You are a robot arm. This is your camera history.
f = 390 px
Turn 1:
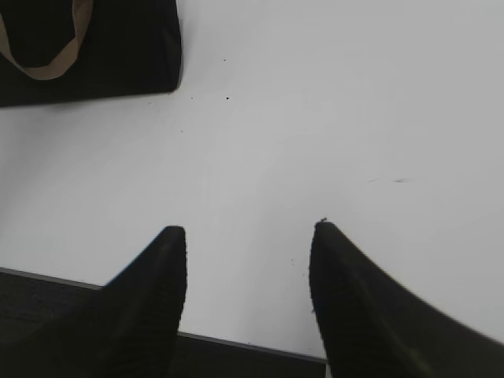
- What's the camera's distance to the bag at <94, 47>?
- Roughly 39.5cm
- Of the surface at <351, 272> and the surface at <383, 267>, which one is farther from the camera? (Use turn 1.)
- The surface at <383, 267>
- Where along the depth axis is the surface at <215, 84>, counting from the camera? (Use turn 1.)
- Roughly 44.5cm
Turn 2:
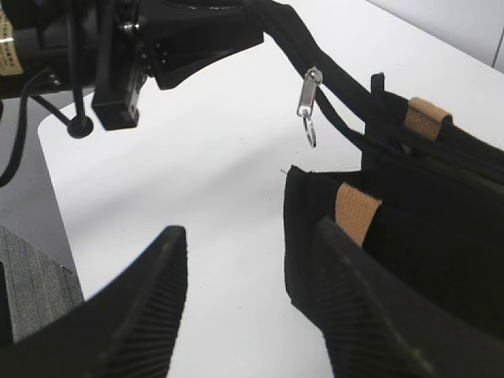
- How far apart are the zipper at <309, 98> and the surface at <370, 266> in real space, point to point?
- Roughly 16.5cm
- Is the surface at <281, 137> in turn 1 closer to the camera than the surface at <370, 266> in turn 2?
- No
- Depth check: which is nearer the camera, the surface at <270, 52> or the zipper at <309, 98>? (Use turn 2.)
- The zipper at <309, 98>
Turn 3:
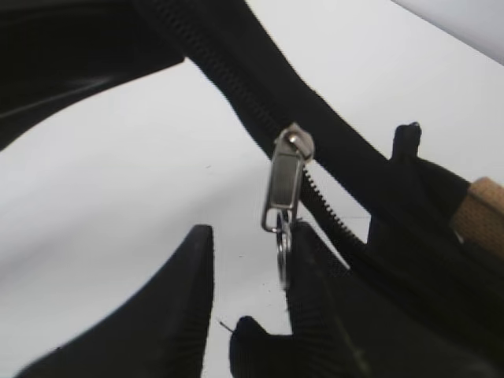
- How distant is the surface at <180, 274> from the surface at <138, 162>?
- Roughly 33.2cm
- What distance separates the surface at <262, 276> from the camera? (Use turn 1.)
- Roughly 31.9cm
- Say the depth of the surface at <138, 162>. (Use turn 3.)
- Roughly 40.2cm
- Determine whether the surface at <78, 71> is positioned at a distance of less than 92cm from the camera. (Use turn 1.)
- Yes
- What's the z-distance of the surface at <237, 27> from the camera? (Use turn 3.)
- Roughly 9.9cm
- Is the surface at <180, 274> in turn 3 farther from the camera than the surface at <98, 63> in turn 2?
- No
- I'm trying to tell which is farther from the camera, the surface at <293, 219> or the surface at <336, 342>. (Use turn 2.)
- The surface at <293, 219>
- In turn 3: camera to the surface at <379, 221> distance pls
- Roughly 12.7cm
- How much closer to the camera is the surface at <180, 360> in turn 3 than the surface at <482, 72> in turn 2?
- 41.4cm
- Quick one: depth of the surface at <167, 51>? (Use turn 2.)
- Roughly 24.3cm
